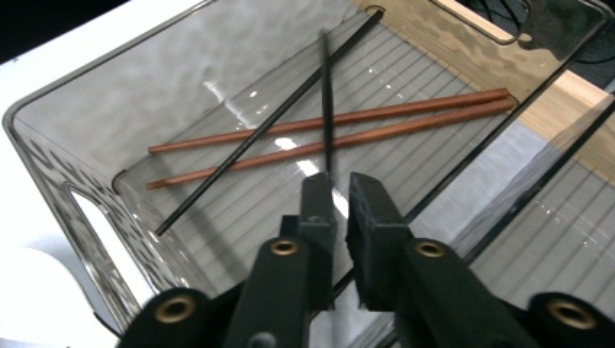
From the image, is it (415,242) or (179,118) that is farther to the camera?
(179,118)

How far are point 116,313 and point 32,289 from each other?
106 millimetres

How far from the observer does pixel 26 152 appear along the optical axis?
132 mm

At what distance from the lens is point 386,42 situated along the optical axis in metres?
0.252

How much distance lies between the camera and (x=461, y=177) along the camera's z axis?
202 millimetres

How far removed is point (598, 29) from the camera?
0.165 m

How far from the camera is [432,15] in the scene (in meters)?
0.236

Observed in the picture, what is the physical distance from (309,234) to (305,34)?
0.683 feet

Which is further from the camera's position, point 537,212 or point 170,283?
point 537,212

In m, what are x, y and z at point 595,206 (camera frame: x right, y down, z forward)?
(0.176, 0.020, 0.191)

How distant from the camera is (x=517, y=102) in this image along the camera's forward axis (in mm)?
219

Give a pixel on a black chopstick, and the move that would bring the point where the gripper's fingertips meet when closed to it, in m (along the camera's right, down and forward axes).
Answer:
(327, 102), offset (0.005, -0.057, 0.109)

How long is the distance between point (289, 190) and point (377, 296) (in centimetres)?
13.1

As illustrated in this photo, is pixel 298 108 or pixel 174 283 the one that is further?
pixel 298 108

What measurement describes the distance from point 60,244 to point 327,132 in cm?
18.1

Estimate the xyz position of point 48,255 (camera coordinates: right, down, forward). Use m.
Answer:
(-0.144, 0.046, 0.174)

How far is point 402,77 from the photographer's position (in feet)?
0.776

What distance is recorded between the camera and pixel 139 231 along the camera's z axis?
0.184m
